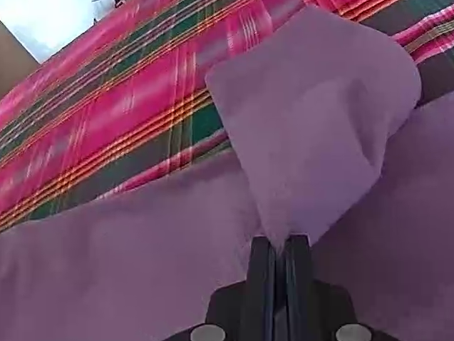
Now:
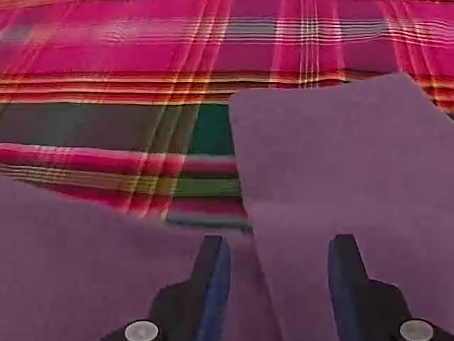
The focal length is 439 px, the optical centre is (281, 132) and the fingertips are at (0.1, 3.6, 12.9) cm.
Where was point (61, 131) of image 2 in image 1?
[113, 178]
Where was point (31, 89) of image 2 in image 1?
[84, 169]
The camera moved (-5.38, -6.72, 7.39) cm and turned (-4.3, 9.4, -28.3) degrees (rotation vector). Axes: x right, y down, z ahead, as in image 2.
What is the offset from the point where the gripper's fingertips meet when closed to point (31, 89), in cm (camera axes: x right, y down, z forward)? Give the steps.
Same point in image 1: (84, 169)
Lens distortion: noticeable, but triangulation still works here
Corrected for the turn = (84, 169) rotated by (4.3, -9.4, 28.3) degrees = (6, 13)
Shift in y = 13 - 89 = -76 px
Pixels from centre = 13 - 132 = -119 px
Depth = (focal length * move down - pixels from centre * move ahead) / shift = (439 * (-6.72) - (-119) * 7.39) / (-76) = (-2950.08 - (-879.41)) / (-76) = -2070.67 / (-76) = 27.2 cm
Right of the camera ~ -17.6 cm
Down from the camera ~ -3.0 cm
Offset = (right, down, depth) - fingertips = (-17.6, -3.0, 27.2) - (0.1, 3.6, 12.9) = (-17.7, -6.6, 14.3) cm
Would closing now pinch that exact spot? no
